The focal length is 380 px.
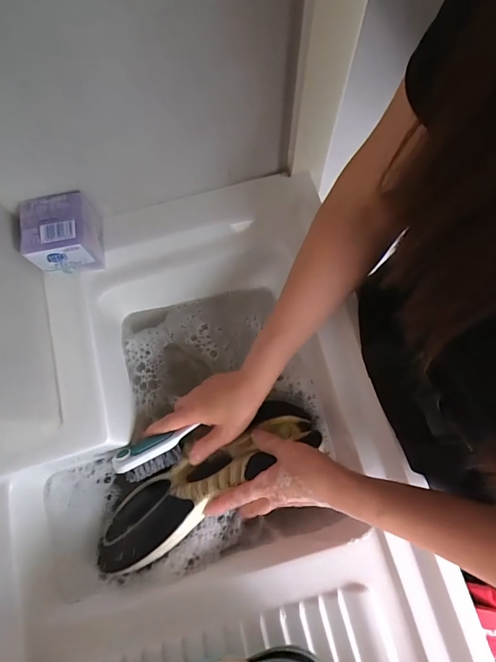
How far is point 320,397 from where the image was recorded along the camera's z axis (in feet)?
1.68

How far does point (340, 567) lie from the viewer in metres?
0.42

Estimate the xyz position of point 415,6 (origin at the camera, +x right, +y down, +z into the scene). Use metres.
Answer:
(0.155, -0.300, 0.354)

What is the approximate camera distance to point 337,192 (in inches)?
14.15

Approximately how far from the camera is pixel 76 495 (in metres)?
0.49

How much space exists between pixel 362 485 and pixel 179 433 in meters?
0.22

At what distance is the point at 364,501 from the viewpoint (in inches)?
14.21

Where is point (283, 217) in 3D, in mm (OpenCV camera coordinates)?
(50, -158, 535)

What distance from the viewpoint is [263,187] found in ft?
1.71

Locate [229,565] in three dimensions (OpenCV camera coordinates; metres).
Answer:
(-0.021, 0.274, 0.449)

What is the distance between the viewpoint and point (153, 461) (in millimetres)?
469

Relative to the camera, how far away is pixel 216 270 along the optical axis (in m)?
0.53

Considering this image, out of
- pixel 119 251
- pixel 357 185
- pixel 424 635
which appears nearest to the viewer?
pixel 357 185

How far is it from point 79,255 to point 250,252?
0.698ft

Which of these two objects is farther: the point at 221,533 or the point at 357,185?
the point at 221,533

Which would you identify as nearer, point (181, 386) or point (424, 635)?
point (424, 635)

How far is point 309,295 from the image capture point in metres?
0.41

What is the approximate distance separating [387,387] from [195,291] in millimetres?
299

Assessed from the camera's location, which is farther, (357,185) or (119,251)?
(119,251)

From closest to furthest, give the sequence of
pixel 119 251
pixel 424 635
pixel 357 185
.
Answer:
pixel 357 185 → pixel 424 635 → pixel 119 251

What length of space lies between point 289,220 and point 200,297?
0.17 meters

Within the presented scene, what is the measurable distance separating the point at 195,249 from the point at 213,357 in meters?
0.15

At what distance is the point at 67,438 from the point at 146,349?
0.15 meters
